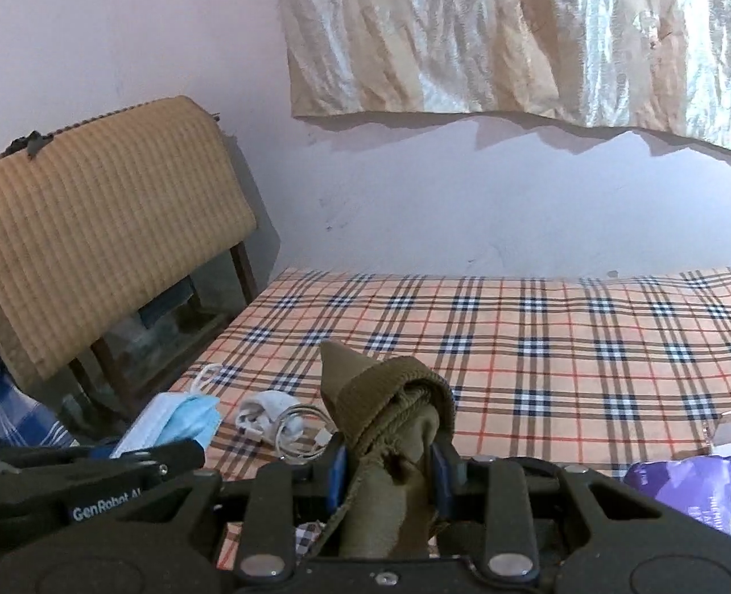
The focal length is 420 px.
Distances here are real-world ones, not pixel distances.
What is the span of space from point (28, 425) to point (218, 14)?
1176mm

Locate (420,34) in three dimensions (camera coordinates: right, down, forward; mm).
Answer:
(122, -643, 882)

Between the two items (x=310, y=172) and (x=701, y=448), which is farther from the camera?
(x=310, y=172)

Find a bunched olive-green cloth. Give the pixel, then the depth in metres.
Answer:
(389, 413), 0.123 metres

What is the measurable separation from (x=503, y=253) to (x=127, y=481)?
1089mm

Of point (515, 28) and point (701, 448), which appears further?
point (515, 28)

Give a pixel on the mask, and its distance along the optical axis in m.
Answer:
[178, 416], 0.196 m

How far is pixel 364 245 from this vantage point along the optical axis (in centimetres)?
124.0

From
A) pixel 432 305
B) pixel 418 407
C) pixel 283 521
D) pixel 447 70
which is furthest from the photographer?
pixel 447 70

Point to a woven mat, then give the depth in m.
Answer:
(94, 225), 0.765 m

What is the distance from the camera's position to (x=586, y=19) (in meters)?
0.691

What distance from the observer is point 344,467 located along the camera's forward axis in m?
0.109

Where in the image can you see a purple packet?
[692, 487]

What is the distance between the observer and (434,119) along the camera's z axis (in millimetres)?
993

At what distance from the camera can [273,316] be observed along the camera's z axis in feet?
2.237

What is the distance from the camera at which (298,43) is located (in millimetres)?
935

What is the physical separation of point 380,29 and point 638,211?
0.773 m

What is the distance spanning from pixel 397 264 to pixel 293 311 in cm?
59.7

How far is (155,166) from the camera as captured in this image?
34.83 inches

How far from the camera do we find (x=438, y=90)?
935 millimetres

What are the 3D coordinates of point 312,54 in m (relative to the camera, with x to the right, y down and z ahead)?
(-0.138, -0.612, 0.936)
